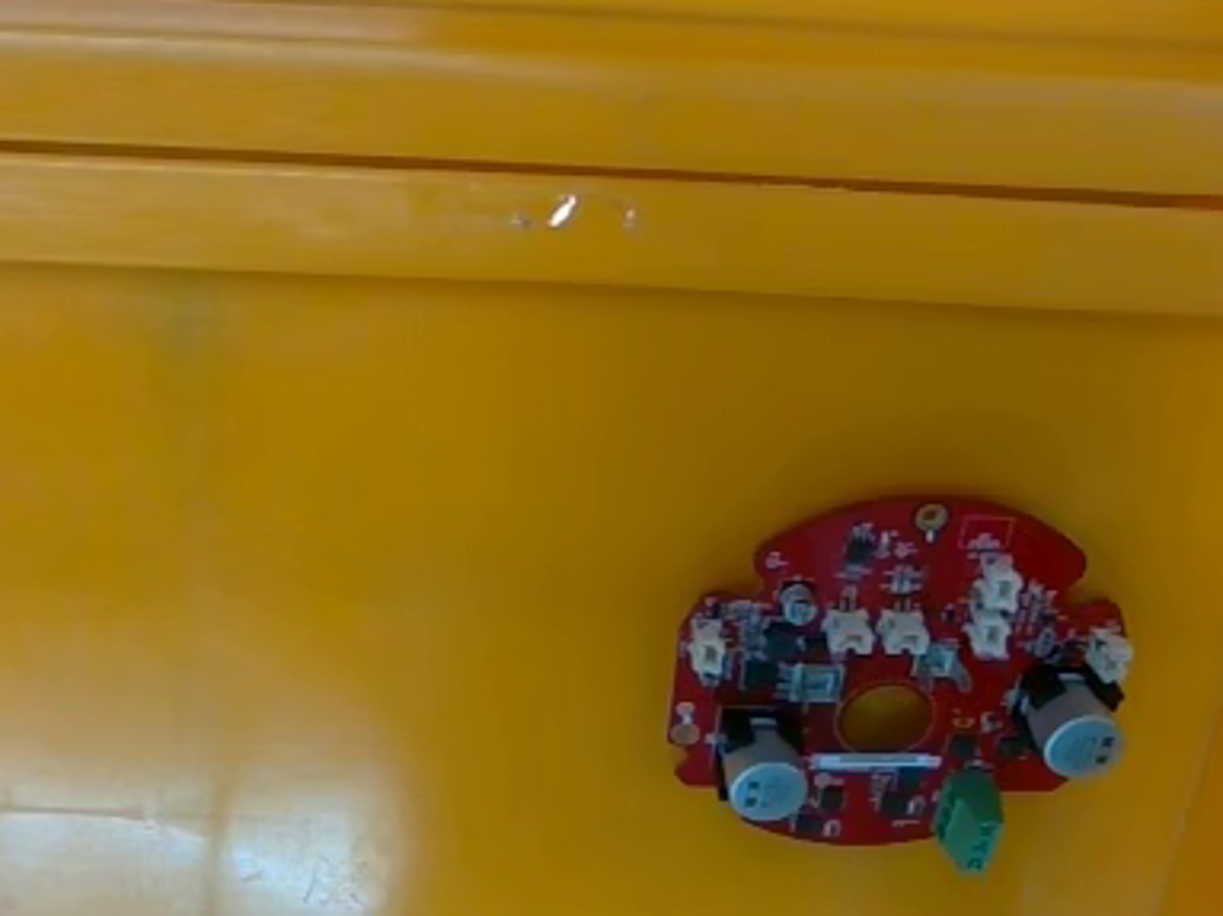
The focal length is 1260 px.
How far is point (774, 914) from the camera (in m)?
0.293
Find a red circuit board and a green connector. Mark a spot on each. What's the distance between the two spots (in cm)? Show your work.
Red circuit board: at (902, 569), depth ≈ 24.7 cm
Green connector: at (969, 815), depth ≈ 26.6 cm
Offset in the image plane ≈ 5.8 cm
Depth offset = 26.6 - 24.7 = 1.9 cm
Straight-line distance = √(offset in the image plane² + depth offset²) = √(5.8² + 1.9²) = 6.1 cm
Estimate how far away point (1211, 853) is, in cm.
27.7
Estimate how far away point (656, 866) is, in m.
0.288
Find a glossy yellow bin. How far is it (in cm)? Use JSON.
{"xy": [282, 186], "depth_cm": 17.2}
